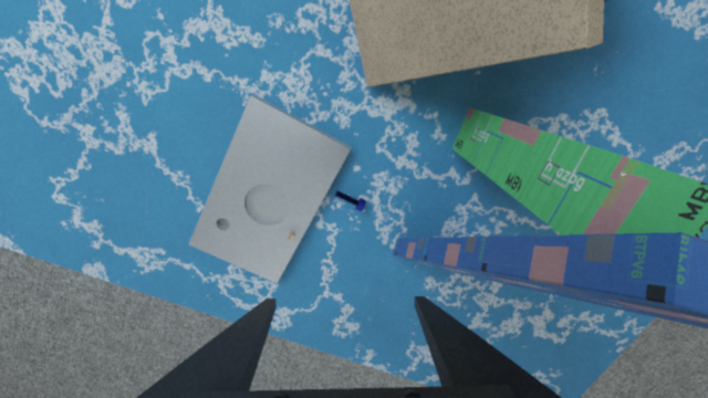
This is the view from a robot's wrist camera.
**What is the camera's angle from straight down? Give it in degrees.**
21

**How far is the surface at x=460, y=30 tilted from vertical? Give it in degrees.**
37

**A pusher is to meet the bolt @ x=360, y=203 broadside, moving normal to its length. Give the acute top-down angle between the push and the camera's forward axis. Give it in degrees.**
27

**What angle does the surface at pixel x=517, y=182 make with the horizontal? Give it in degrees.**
90

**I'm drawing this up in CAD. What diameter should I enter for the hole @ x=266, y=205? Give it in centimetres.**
4

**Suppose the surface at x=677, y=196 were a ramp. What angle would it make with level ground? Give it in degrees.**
0

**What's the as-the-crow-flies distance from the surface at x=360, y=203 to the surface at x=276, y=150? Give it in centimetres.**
8

